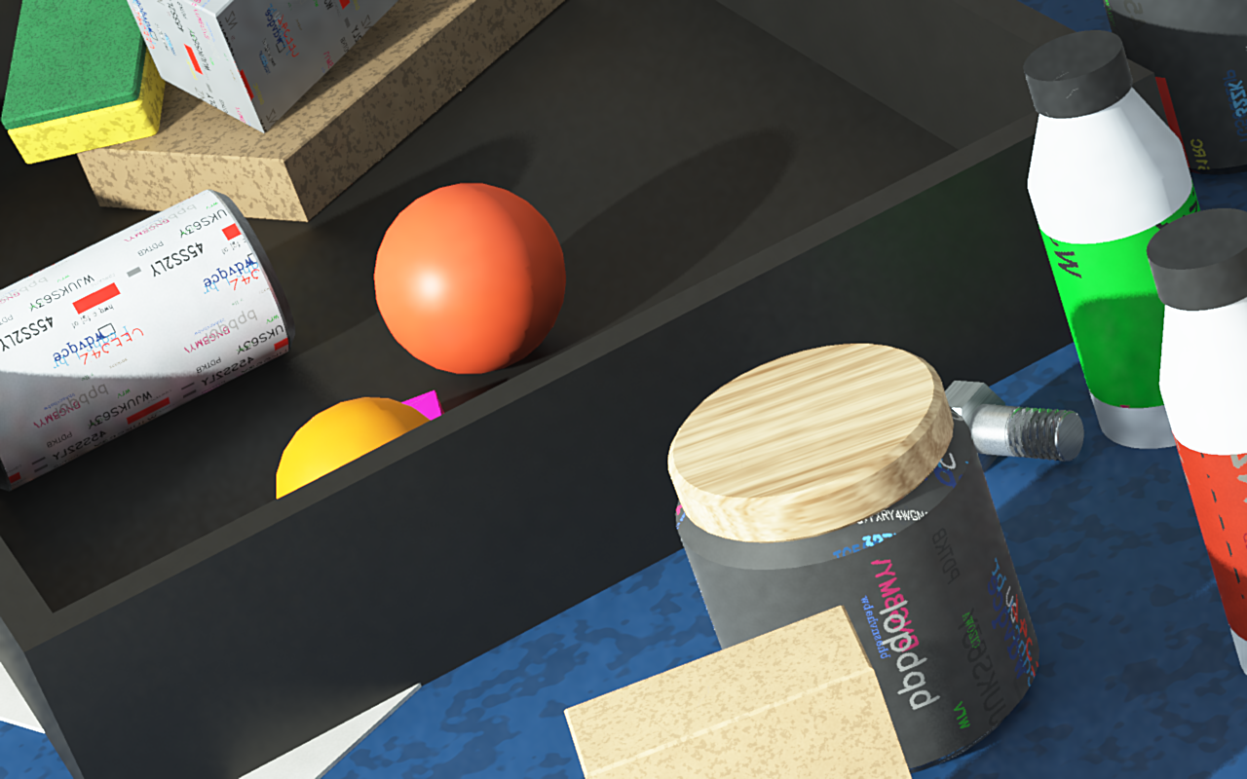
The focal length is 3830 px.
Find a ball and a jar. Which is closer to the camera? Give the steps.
Ball: at (470, 278), depth ≈ 130.7 cm
Jar: at (859, 532), depth ≈ 103.1 cm
Comparison: 103.1 < 130.7
Answer: jar
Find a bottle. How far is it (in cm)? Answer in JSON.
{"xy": [1107, 222], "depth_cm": 113.6}
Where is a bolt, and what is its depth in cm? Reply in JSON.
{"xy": [1014, 426], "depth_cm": 117.7}
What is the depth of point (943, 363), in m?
1.23
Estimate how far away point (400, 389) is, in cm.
135.8
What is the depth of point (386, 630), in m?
1.18
